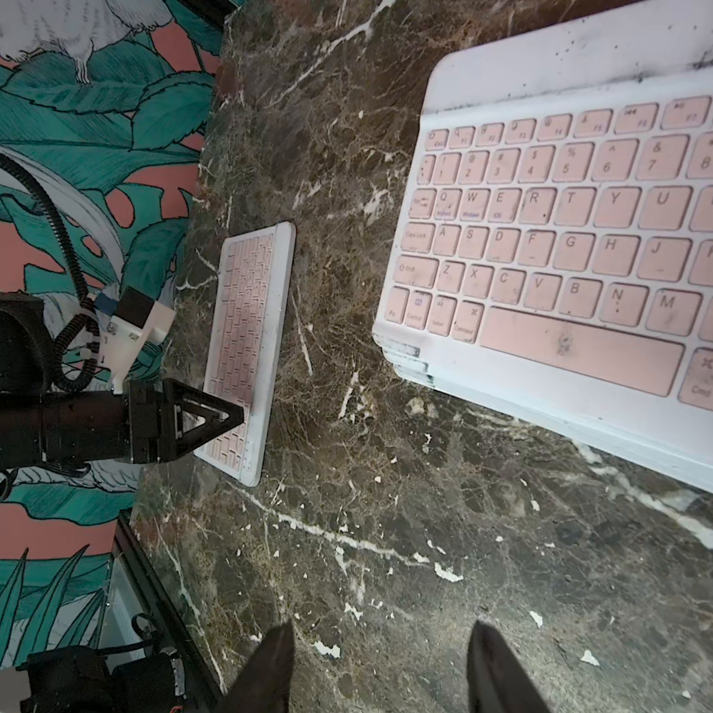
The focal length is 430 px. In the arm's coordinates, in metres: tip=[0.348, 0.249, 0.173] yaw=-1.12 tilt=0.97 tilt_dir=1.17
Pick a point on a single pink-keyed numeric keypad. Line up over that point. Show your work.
Single pink-keyed numeric keypad: at (244, 349)
Going straight down, the gripper lands at: (607, 566)
Offset right in the picture: about -0.331 m
Offset up in the picture: about 0.168 m
Picture right, in the arm's axes = (cos(yaw), sin(yaw)) = (cos(-1.12), sin(-1.12)) = (0.436, -0.900)
Picture up, in the arm's axes = (-sin(yaw), cos(yaw)) = (0.900, 0.436)
Move = offset right * picture right + offset up * picture up = -0.331 * (0.436, -0.900) + 0.168 * (0.900, 0.436) = (0.007, 0.371) m
Target = tip + move = (0.348, 0.249) + (0.007, 0.371) = (0.355, 0.620) m
Length of the move = sqrt(0.007^2 + 0.371^2) = 0.371 m
Lined up before moving (within 0.02 m)? 0.371 >= 0.02, so no
